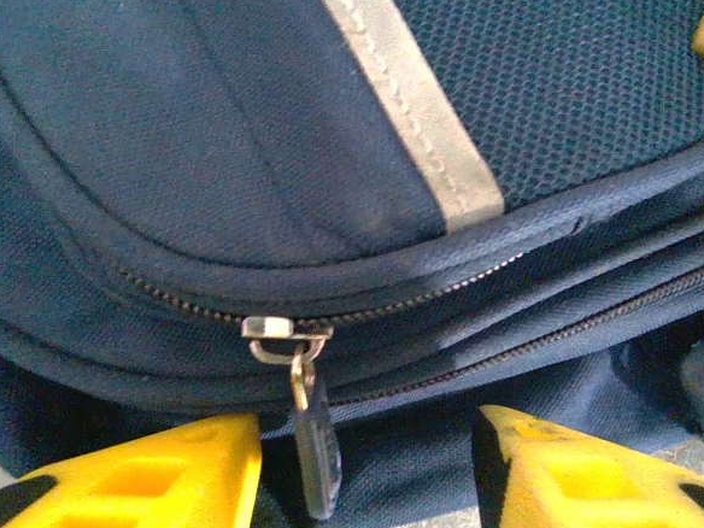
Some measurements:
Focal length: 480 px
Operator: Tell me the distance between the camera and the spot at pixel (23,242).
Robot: approximately 8.4 centimetres
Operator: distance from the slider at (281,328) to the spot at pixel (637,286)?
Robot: approximately 6.8 centimetres
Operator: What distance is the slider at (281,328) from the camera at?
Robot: approximately 7.6 centimetres
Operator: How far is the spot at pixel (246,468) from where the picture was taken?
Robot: approximately 8.2 centimetres
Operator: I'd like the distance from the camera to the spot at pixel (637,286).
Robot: approximately 9.0 centimetres
